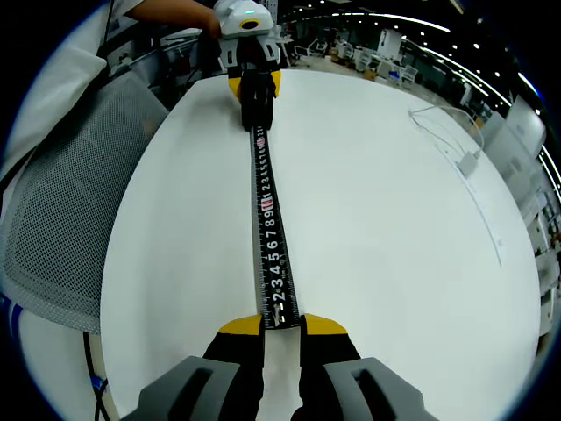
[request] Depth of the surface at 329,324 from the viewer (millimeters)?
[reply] Maybe 88 millimetres.
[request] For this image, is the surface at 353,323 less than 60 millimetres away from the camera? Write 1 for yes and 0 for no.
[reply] 0
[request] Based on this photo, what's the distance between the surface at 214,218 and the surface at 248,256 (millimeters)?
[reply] I get 49 millimetres.
